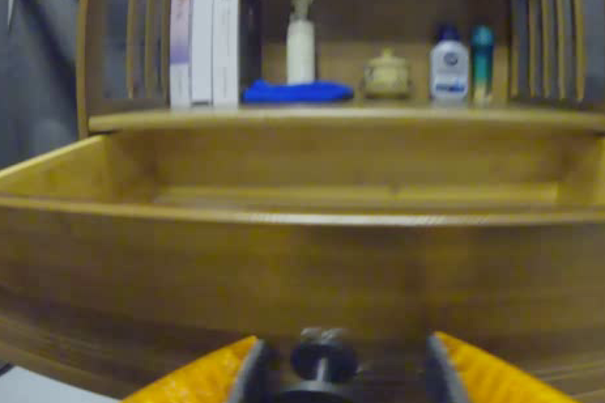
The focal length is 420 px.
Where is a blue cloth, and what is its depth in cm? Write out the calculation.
Position in the image: (264, 90)
Edges: (246, 91), (352, 91)
Size in the image = 352 - 246 = 106 px
Actual size ≈ 14.6 cm
Distance = focal length * actual size / size in the image = 420 * 14.6 / 106 = 57.8 cm
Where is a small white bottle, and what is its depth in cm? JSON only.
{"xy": [298, 38], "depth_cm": 63.0}
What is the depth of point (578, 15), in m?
0.407
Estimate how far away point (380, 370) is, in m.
0.148
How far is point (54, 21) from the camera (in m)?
0.864
